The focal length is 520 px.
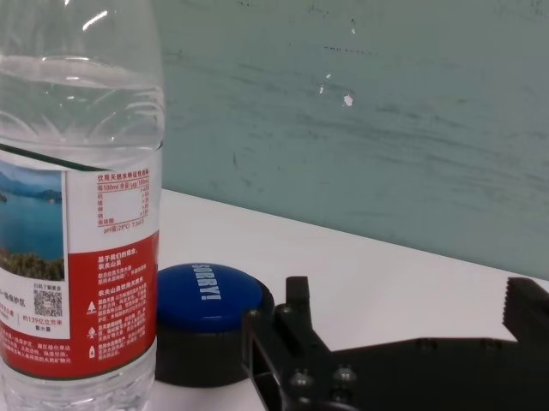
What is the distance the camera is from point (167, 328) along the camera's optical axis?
261 mm

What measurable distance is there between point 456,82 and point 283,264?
0.208m

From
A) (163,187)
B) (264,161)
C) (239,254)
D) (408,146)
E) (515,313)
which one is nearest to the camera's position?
(515,313)

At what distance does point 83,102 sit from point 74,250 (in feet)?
0.171

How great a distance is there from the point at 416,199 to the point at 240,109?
0.619ft

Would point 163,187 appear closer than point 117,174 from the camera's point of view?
No

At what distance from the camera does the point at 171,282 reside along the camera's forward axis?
0.937 feet

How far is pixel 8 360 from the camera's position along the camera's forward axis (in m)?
0.203

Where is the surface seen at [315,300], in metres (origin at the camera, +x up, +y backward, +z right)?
(-0.062, -0.368, 0.023)

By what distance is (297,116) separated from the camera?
489mm

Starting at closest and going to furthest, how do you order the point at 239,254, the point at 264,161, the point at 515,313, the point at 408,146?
1. the point at 515,313
2. the point at 239,254
3. the point at 408,146
4. the point at 264,161

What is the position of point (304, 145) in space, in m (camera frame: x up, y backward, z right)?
(0.064, -0.495, 0.022)

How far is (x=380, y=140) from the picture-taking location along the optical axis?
0.469 m

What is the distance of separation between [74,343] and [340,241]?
1.025 feet

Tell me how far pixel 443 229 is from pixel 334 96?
0.156 metres

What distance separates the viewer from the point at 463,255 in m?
0.476

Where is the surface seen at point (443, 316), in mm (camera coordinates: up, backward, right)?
(-74, -370, 115)

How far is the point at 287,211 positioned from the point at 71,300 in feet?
1.121

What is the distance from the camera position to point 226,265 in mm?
405

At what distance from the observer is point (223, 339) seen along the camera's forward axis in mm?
262

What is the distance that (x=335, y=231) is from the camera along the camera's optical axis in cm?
49.9

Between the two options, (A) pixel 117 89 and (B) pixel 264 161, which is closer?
(A) pixel 117 89

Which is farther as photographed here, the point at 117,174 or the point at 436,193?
the point at 436,193
